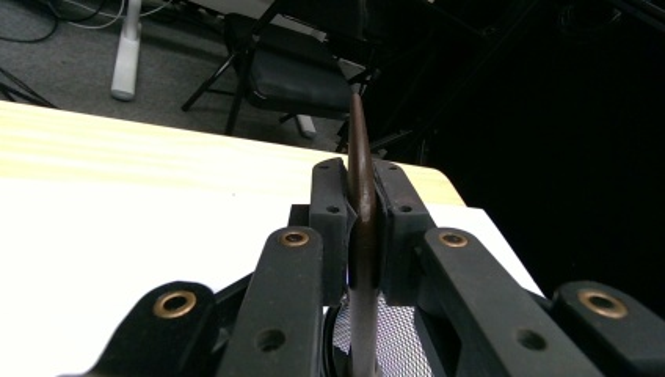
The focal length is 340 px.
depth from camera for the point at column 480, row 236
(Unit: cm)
approximately 47.1 cm

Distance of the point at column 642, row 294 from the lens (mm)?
approximately 863 mm

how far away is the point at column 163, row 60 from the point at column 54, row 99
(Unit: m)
approximately 0.486 m

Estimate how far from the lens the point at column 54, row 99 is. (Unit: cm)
approximately 106.4 cm

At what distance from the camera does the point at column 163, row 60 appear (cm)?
approximately 143.9 cm

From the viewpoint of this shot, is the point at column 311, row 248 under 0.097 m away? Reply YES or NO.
YES

